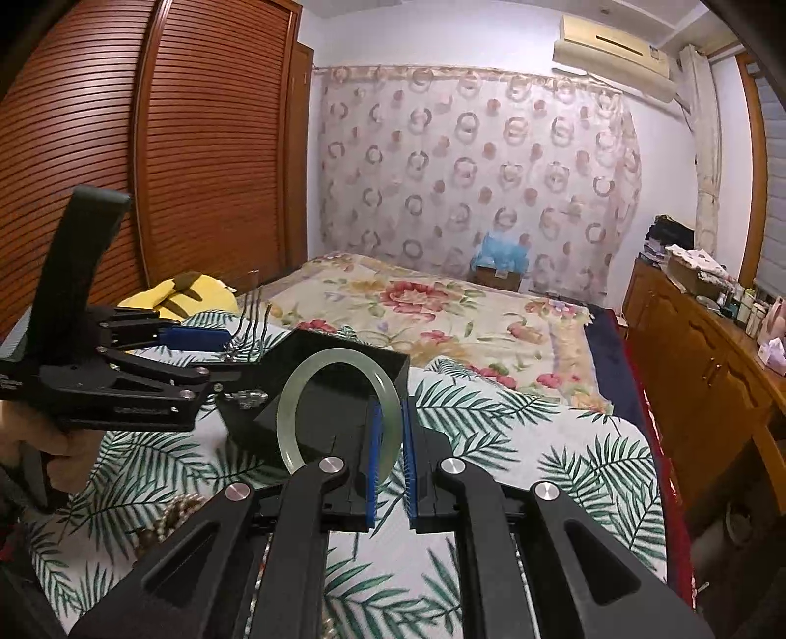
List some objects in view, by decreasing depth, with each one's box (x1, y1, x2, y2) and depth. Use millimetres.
1. patterned curtain: [320, 66, 641, 303], 1837 mm
2. cardboard box: [471, 266, 522, 292], 1784 mm
3. floral blanket: [264, 254, 613, 414], 957 mm
4. yellow plush toy: [119, 272, 239, 321], 632 mm
5. black open box: [209, 329, 410, 468], 300 mm

